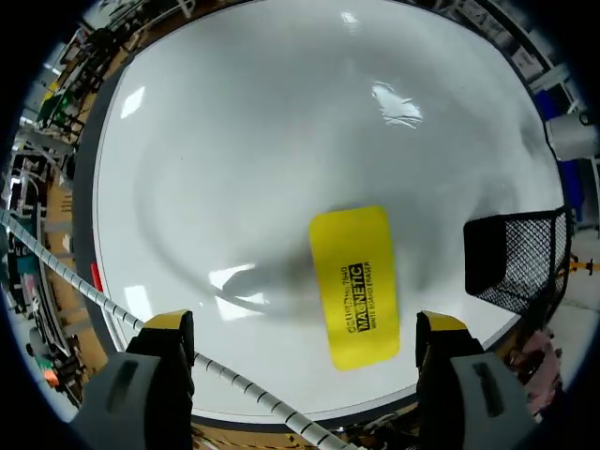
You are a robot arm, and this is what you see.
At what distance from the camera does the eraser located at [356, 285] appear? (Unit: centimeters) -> It's about 11.4 centimeters away.
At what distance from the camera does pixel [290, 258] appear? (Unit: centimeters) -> It's about 13.8 centimeters away.
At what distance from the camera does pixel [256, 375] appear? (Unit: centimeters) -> It's about 13.8 centimeters away.
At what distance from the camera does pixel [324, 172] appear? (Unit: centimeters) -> It's about 13.9 centimeters away.
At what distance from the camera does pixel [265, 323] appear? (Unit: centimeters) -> It's about 13.8 centimeters away.
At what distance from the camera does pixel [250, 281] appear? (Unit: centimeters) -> It's about 13.9 centimeters away.
